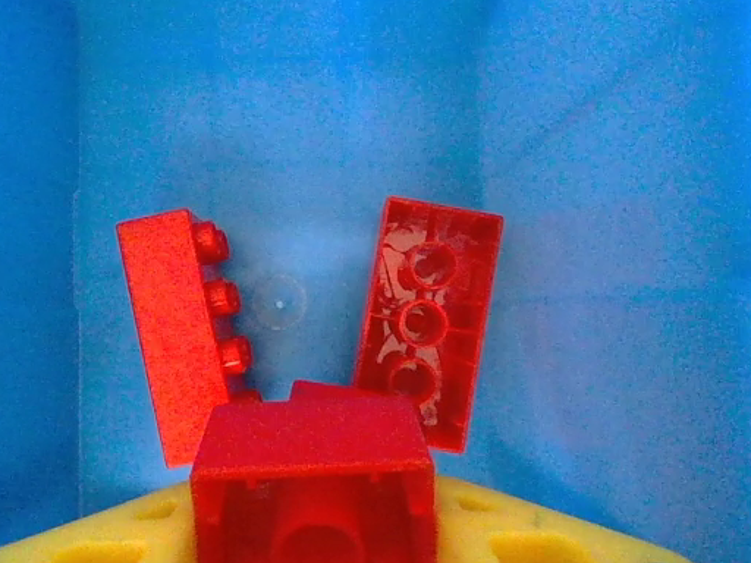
Within the frame, could more equal-width items be lined up side by side to the left of the blue bin at (43, 90) than to its right?
No.

If the robot turned its wrist camera as little as possible so that the blue bin at (43, 90) ended up dead centre, would it turn left or right?
Left.

